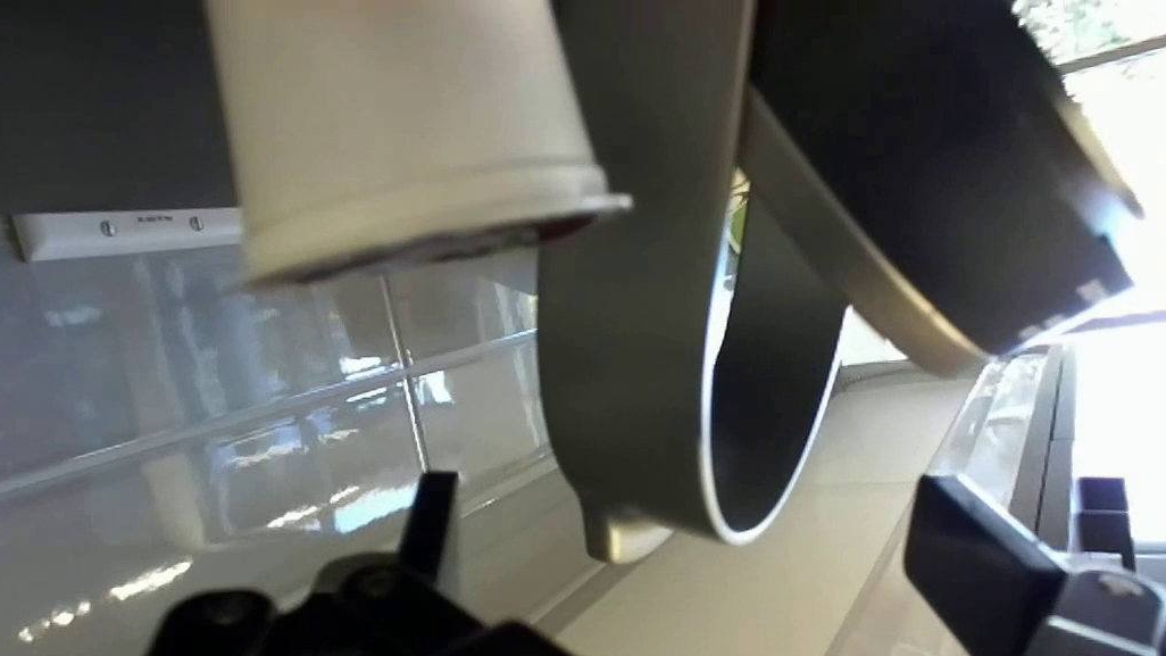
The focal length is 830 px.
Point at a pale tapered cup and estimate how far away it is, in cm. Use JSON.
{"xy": [417, 126], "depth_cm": 8.3}
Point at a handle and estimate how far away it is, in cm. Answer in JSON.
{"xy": [641, 385], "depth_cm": 14.4}
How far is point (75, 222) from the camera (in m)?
0.37
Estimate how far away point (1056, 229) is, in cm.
13.0
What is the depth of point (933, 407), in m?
1.05
